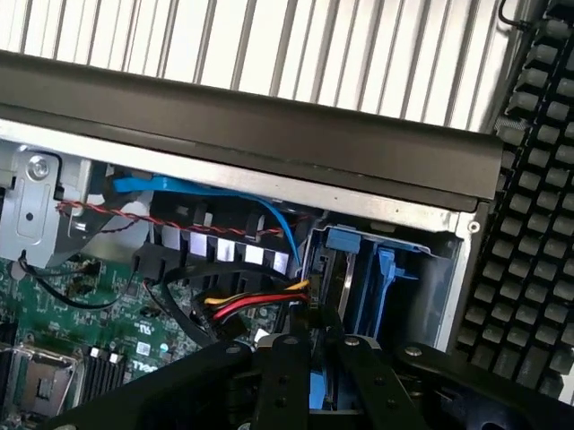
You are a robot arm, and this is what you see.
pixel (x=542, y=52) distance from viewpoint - 10.7 inches
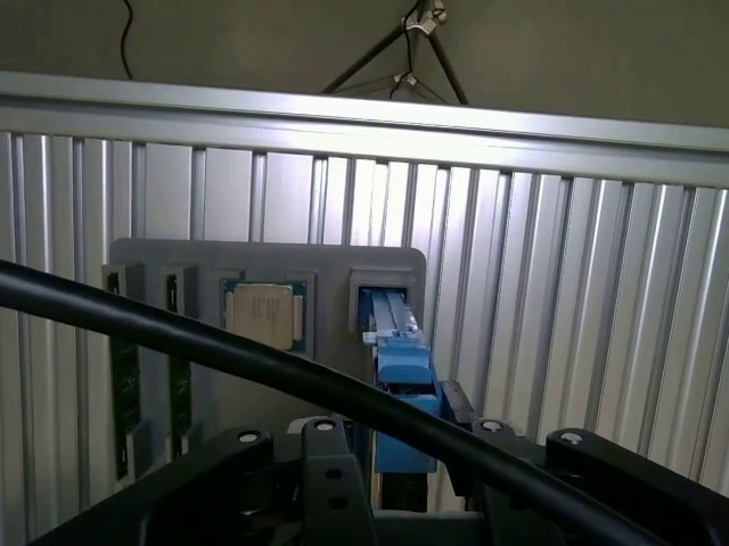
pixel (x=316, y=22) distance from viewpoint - 41.7 inches
